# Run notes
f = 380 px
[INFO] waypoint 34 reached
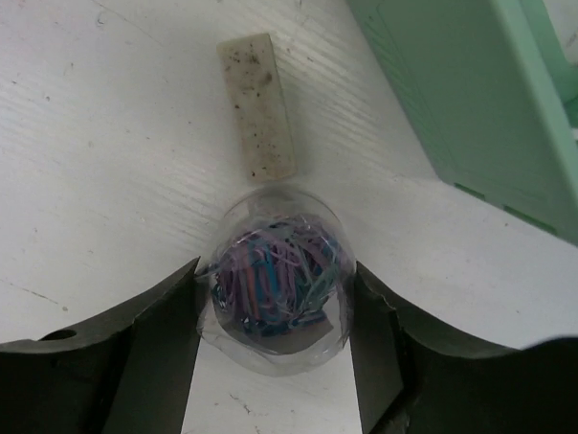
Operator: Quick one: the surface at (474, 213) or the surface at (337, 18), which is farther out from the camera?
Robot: the surface at (474, 213)
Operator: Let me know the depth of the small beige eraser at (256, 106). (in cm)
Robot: 14.5 centimeters
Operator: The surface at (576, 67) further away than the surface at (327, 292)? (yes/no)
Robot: yes
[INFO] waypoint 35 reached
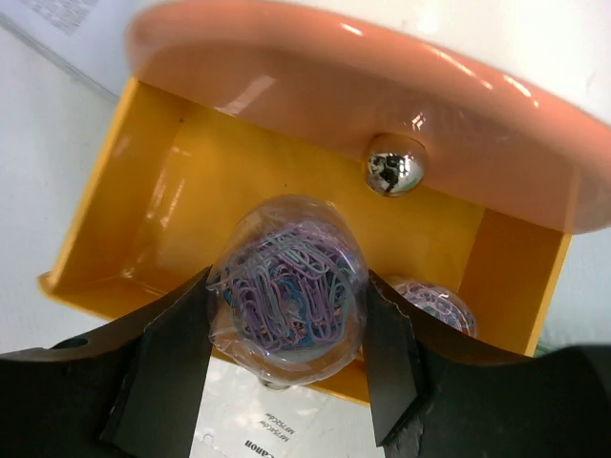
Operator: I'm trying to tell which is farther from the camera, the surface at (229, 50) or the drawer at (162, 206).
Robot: the drawer at (162, 206)
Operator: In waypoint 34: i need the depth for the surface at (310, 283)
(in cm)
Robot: 12.3 centimeters
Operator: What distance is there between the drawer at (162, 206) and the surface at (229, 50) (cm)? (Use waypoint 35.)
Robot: 14.1 centimeters
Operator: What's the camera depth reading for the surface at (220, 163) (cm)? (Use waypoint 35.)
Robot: 22.9 centimeters
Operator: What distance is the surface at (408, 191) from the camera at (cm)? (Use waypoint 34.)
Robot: 16.5 centimeters
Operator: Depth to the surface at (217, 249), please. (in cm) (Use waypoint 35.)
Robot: 22.9 centimeters
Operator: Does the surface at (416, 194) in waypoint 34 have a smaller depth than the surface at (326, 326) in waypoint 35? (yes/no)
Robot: no
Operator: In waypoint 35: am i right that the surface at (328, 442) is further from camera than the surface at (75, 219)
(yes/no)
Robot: yes
